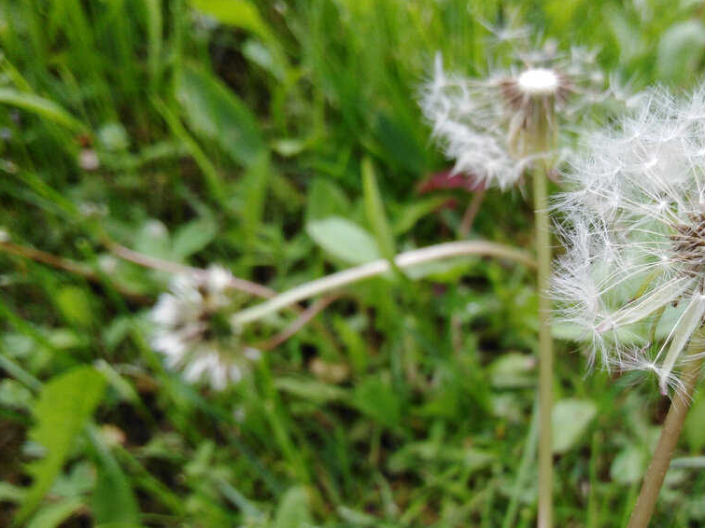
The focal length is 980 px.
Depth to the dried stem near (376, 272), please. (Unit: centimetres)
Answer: 19.5 cm
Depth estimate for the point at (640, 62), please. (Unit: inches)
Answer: 8.7 in
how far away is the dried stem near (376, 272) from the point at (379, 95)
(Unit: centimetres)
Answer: 5.6 cm
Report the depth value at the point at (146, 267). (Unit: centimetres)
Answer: 22.2 cm
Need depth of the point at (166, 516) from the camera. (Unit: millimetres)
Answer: 200 mm
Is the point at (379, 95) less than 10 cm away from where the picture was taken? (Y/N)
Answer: N
